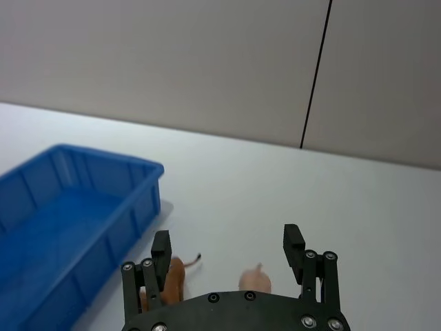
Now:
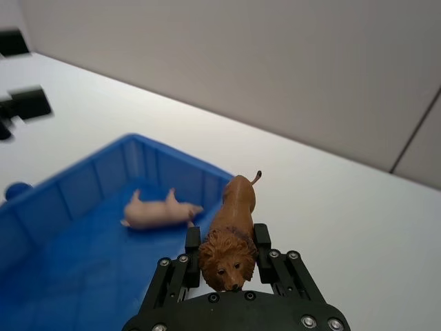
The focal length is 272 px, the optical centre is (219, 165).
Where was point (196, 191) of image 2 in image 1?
[126, 184]
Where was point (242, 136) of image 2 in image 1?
[169, 139]
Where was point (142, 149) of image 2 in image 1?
[71, 157]
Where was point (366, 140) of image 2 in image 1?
[273, 124]
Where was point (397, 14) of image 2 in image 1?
[267, 20]
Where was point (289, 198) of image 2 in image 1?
[213, 180]
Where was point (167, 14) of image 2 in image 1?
[83, 41]
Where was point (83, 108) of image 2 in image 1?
[10, 137]
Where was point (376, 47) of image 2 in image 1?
[260, 46]
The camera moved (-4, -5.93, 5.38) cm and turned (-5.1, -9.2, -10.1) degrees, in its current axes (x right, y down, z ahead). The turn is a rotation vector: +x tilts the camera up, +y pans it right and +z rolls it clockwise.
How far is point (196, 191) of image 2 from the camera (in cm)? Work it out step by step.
Match in image 1: (126, 184)
Lens distortion: small
Without the rotation = (126, 184) rotated by (5.1, 9.2, 10.1) degrees = (173, 147)
Disparity in y = 147 − 191 = -44 px
Pixels from centre = 147 − 165 = -18 px
Depth = (focal length × move down − pixels from centre × move ahead) ÷ disparity = (272 × (-5.93) − (-18) × 5.38) ÷ (-44) = (-1612.96 − (-96.84)) ÷ (-44) = -1516.12 ÷ (-44) = 34.5 cm
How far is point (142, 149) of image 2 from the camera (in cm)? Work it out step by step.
Match in image 1: (71, 157)
Lens distortion: small
Without the rotation = (71, 157) rotated by (5.1, 9.2, 10.1) degrees = (128, 113)
Disparity in y = 113 − 149 = -36 px
Pixels from centre = 113 − 165 = -52 px
Depth = (focal length × move down − pixels from centre × move ahead) ÷ disparity = (272 × (-5.93) − (-52) × 5.38) ÷ (-36) = (-1612.96 − (-279.76)) ÷ (-36) = -1333.2 ÷ (-36) = 37.0 cm
